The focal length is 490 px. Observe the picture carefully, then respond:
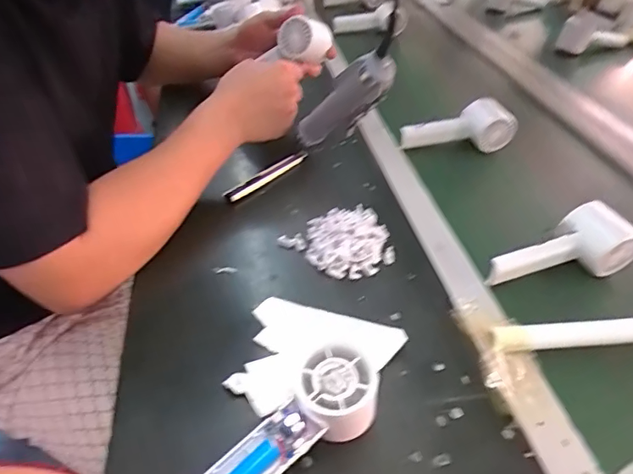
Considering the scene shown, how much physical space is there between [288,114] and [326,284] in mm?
227

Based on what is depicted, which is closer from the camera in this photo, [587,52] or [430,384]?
[430,384]

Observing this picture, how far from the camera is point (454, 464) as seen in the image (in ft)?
1.16

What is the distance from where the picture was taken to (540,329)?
0.43 meters

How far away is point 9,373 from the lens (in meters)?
0.56

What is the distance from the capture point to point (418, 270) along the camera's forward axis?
501mm

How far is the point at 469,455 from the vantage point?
0.36 meters

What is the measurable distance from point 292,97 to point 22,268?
0.35 meters

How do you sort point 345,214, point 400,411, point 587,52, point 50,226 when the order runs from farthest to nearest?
point 587,52, point 345,214, point 50,226, point 400,411

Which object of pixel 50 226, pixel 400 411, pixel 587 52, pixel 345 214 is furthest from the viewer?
pixel 587 52

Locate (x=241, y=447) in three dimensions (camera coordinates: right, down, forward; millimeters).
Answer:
(-52, 144, 332)

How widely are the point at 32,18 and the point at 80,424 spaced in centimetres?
44.6

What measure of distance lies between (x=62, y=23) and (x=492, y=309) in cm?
51.9

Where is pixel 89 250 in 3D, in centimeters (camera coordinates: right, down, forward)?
(-20.1, 1.2, 42.3)

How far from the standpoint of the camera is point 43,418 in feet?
1.85

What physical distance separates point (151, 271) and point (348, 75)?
0.958 ft

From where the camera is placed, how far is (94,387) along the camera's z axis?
0.57 meters

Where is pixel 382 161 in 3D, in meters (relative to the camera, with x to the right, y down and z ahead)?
(0.081, -0.094, 0.614)

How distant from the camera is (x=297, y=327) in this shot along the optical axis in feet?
1.43

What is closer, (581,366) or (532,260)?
(532,260)

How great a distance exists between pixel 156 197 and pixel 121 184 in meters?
0.04

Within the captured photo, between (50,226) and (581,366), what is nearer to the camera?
(50,226)

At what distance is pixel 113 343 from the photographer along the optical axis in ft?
2.07
